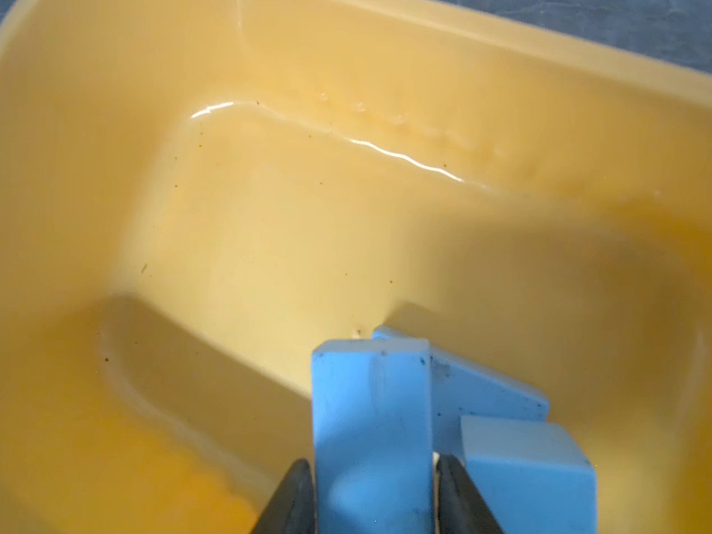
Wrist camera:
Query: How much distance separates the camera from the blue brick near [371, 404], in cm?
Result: Around 8.6 cm.
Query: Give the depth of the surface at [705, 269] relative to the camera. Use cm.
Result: Around 11.0 cm.
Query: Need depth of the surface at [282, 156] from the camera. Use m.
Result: Around 0.157 m.
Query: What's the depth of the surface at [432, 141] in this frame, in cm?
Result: Around 13.2 cm.
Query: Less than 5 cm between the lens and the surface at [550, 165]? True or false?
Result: False.
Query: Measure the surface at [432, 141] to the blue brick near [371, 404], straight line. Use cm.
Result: Around 8.7 cm.
